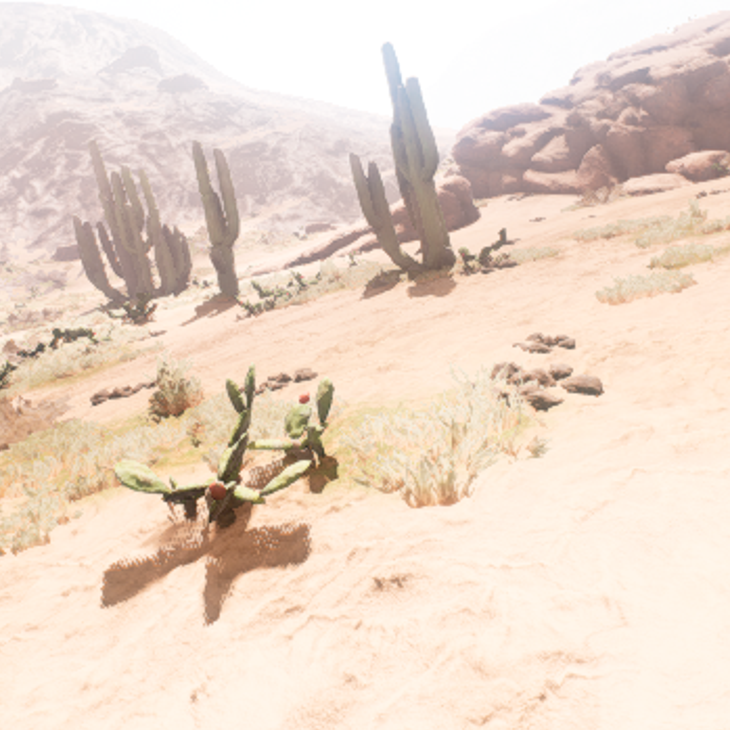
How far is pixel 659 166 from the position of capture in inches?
725

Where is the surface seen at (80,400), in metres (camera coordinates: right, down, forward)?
(-3.06, 0.35, 7.03)

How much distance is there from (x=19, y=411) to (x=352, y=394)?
118 inches

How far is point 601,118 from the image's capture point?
2039 centimetres

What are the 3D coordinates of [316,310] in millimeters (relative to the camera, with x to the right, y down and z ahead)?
(-747, -862, 9945)

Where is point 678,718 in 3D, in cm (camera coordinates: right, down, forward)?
(69, 77, 164)

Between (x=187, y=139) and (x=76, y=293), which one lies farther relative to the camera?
(x=187, y=139)

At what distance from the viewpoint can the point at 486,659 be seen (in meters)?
1.92

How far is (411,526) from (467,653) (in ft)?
2.66

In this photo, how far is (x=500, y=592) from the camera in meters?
2.16

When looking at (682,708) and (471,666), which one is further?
(471,666)

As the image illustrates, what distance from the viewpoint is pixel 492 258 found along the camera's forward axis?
1050cm

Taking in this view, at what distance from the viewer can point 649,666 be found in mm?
1804

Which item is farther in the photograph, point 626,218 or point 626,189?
point 626,189

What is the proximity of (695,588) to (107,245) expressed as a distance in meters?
23.4

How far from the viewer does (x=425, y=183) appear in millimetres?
10563

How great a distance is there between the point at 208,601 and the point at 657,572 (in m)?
1.51

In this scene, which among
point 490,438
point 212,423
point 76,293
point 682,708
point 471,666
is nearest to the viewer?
point 682,708

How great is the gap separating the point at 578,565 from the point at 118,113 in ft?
220

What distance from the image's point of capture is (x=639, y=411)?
3.45 metres

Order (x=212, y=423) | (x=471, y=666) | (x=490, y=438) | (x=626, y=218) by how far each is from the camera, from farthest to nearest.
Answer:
(x=626, y=218), (x=212, y=423), (x=490, y=438), (x=471, y=666)

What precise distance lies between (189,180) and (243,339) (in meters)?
47.3

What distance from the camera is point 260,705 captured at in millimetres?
1934
